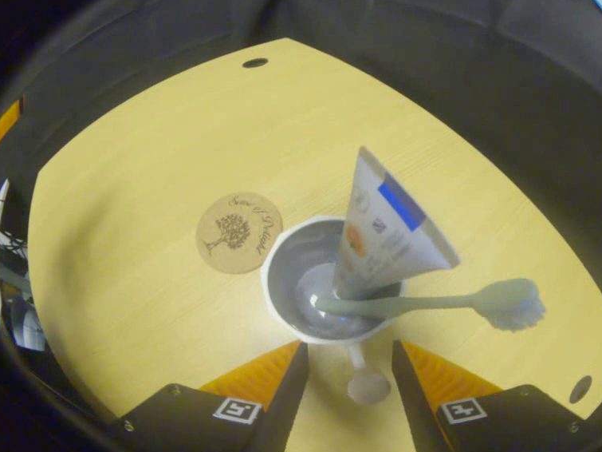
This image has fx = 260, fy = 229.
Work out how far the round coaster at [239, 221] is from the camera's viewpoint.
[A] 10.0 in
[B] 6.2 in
[A]
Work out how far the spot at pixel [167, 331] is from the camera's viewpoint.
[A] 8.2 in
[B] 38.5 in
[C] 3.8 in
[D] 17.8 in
[A]
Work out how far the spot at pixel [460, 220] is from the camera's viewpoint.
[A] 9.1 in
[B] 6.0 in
[A]
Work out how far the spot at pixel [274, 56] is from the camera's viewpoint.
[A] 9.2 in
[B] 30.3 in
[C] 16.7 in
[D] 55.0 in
[C]
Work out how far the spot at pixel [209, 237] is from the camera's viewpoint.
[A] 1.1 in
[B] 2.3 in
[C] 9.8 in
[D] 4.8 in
[C]
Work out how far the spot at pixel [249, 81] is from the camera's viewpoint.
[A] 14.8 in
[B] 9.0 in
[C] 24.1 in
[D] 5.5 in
[A]
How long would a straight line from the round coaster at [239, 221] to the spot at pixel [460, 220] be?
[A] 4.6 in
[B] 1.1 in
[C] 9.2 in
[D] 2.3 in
[C]
